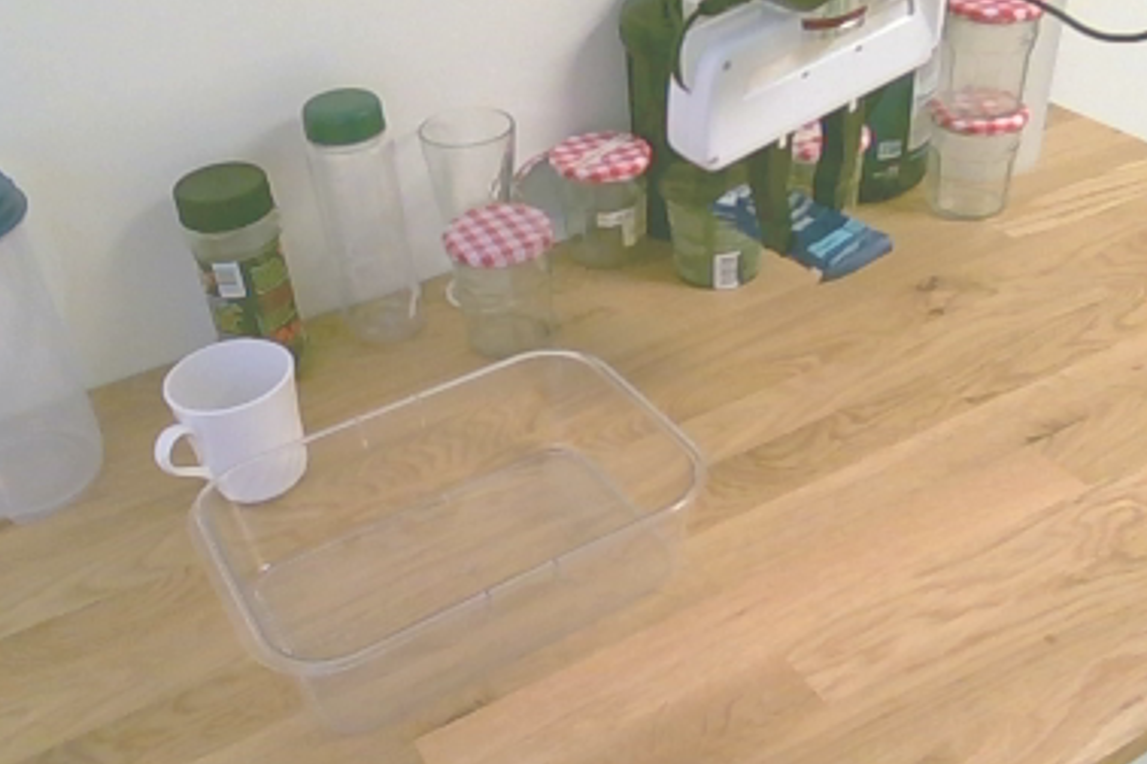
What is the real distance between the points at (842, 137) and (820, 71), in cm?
6.6
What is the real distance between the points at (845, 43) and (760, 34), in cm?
7.5
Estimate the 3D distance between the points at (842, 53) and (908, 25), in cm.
5.6
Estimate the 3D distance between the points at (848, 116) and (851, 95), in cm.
2.2
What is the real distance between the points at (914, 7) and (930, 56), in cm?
3.9
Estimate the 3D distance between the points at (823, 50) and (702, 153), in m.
0.098
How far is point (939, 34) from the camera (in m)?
0.742
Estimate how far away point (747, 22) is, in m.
0.660
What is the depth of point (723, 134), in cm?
67.5
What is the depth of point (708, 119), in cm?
66.3
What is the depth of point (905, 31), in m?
0.724
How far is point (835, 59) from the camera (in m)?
0.699
